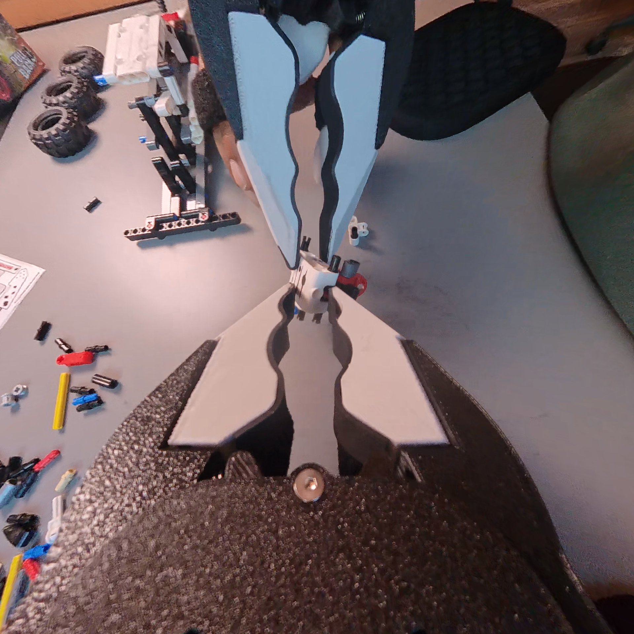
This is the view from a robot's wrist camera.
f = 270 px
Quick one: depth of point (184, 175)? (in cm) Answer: about 22.5 cm
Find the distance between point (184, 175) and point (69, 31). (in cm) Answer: about 44.4 cm
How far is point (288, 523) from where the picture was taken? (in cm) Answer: about 4.7 cm
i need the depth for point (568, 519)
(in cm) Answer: about 13.6 cm
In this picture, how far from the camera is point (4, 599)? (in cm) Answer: about 14.9 cm
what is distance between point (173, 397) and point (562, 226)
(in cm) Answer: about 26.6 cm
